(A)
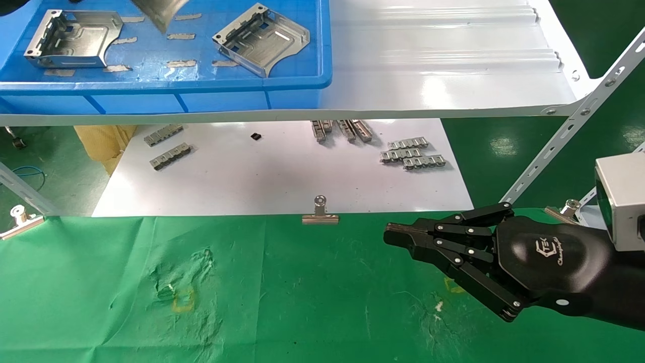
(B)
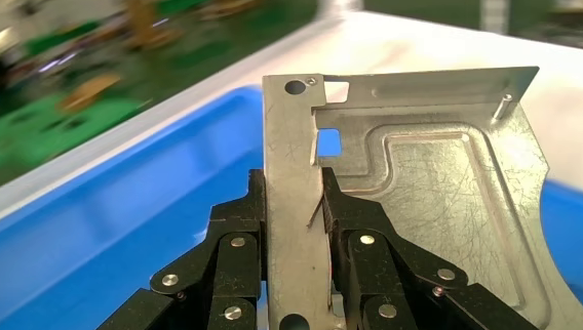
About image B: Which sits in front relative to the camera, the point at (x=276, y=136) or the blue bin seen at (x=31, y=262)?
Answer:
That's the point at (x=276, y=136).
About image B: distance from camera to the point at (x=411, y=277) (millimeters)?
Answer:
I'd estimate 112mm.
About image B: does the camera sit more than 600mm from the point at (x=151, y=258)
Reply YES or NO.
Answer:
NO.
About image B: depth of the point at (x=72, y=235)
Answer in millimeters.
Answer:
The point at (x=72, y=235) sits about 364mm away.
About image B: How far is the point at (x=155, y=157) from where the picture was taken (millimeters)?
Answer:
About 404mm from the camera.
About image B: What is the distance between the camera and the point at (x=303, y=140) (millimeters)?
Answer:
Roughly 169mm.
